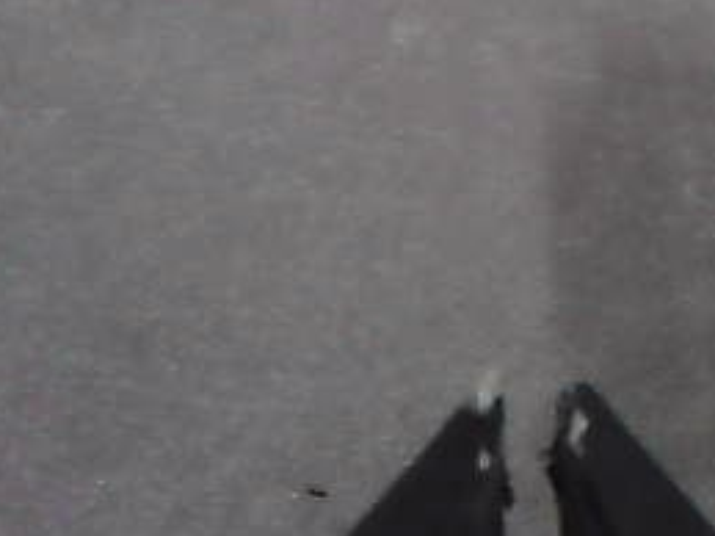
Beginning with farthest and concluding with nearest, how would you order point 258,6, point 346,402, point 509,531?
1. point 258,6
2. point 346,402
3. point 509,531

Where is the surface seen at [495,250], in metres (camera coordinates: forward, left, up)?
(0.328, -0.036, 0.004)

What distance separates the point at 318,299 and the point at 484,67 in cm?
12.2

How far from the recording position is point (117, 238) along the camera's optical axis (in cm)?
32.7

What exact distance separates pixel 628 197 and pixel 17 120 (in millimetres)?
172

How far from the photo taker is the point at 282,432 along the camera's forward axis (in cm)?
28.1

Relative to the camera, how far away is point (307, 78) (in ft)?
1.274

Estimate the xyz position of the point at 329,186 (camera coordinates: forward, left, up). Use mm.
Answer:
(347, 8, 22)

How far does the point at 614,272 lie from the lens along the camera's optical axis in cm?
32.4

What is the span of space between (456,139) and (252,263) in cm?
8.0

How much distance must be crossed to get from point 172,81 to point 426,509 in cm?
30.1

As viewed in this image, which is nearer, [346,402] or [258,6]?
[346,402]

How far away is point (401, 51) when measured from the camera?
0.404 metres

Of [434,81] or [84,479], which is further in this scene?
[434,81]

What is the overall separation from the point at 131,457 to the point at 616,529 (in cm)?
19.4

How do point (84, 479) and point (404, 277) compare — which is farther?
point (404, 277)

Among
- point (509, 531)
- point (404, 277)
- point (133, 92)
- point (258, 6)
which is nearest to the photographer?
point (509, 531)

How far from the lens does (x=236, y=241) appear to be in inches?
12.91

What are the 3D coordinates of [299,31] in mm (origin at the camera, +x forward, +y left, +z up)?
(410, 19, 77)

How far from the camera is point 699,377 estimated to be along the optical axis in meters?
0.295

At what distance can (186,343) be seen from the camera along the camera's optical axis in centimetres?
30.0

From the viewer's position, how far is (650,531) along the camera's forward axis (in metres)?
0.091
